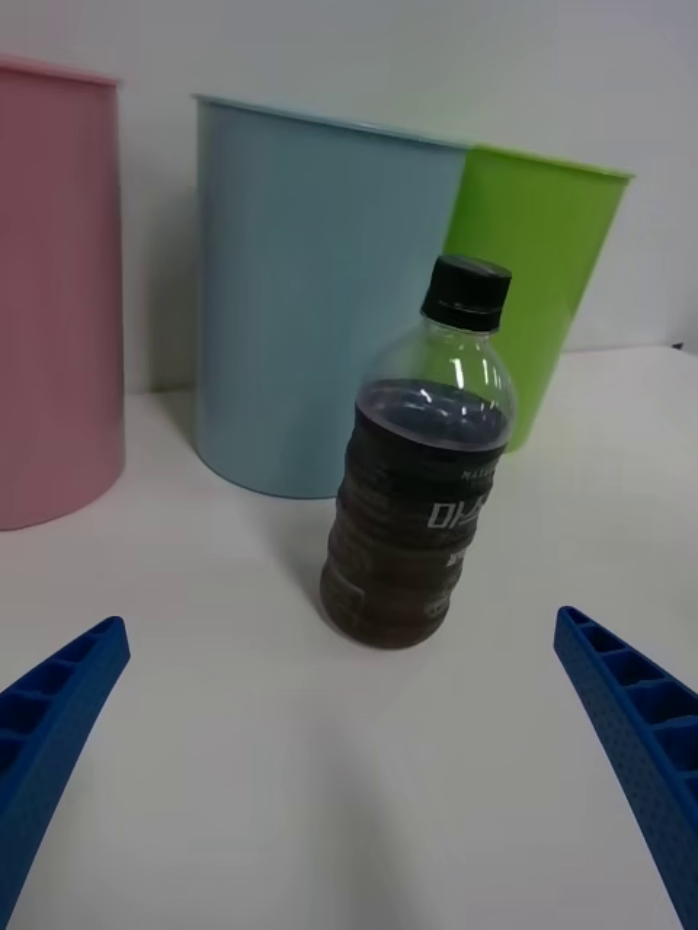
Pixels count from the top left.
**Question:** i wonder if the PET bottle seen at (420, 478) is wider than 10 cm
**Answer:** No

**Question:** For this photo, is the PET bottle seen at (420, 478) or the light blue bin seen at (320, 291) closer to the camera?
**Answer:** The PET bottle

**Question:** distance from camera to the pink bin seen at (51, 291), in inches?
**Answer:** Roughly 10.5 in

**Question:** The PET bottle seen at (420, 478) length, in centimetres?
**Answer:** Roughly 18.3 cm

